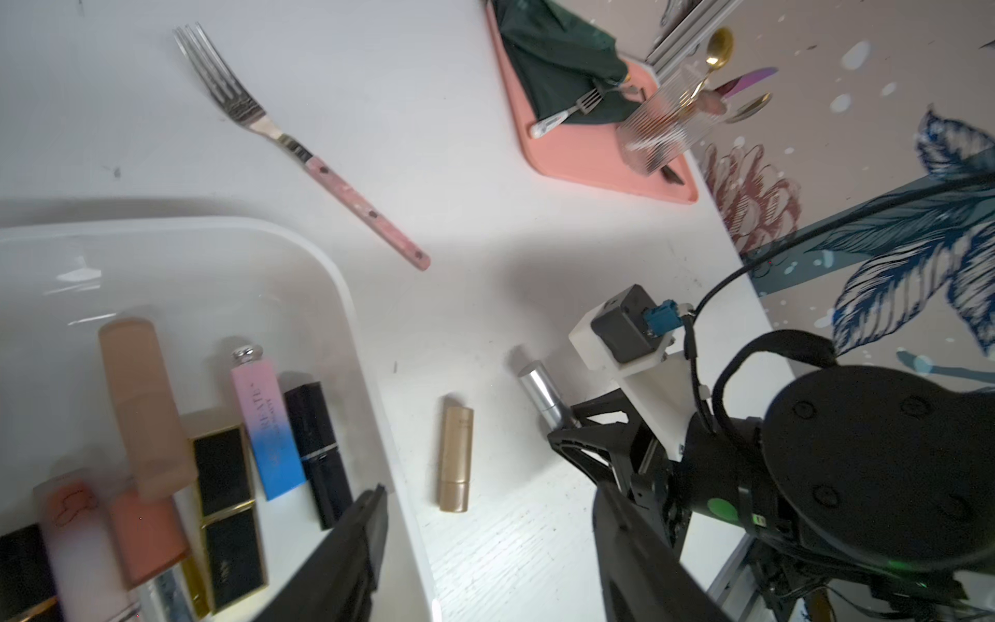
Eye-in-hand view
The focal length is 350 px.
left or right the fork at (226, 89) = left
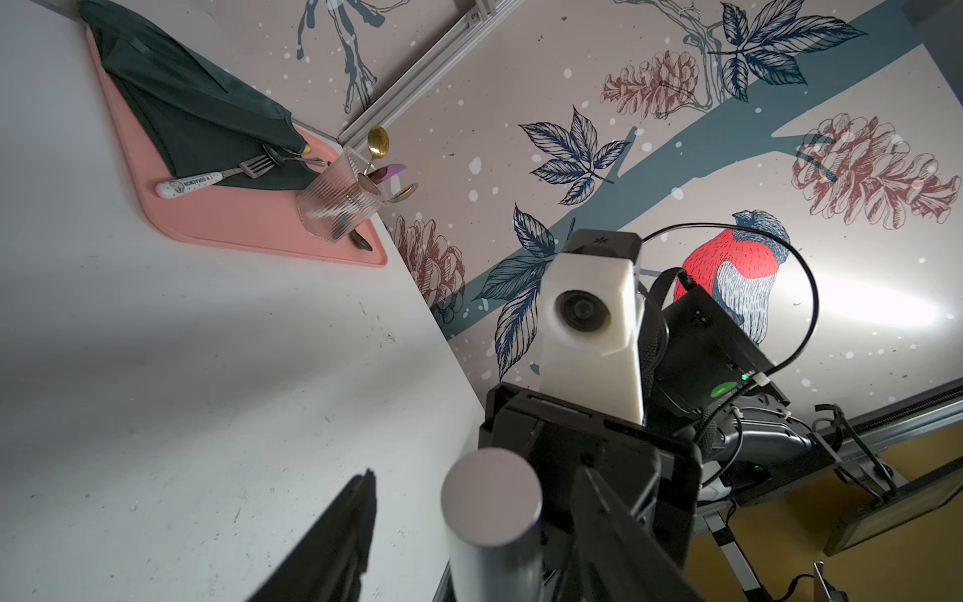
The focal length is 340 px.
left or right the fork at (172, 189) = left
